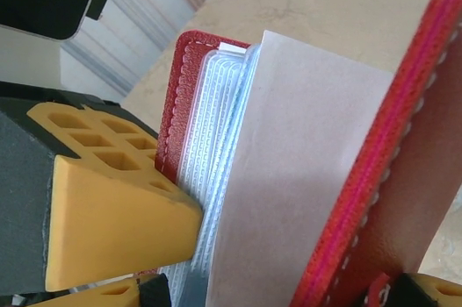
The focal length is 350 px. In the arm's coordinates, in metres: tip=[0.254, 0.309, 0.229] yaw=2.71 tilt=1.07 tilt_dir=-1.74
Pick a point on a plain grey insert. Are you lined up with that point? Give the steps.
Plain grey insert: pixel (290, 176)
Spot straight below the gripper: (281, 290)
Gap right in the picture ≈ 0.011 m
Gap up in the picture ≈ 0.025 m
Picture right, in the arm's axes = (cos(yaw), sin(yaw)) = (cos(2.71), sin(2.71)) = (-0.908, 0.418)
Picture up, in the arm's axes = (-sin(yaw), cos(yaw)) = (-0.418, -0.908)
Move = gap right · picture right + gap up · picture up = 0.011 · (-0.908, 0.418) + 0.025 · (-0.418, -0.908) = (-0.020, -0.018) m
New position = tip + move = (0.254, 0.309) + (-0.020, -0.018) = (0.234, 0.291) m
Distance to move = √((-0.020)² + (-0.018)²) = 0.027 m
Lined up (within 0.02 m)? 0.027 ≥ 0.02, so no
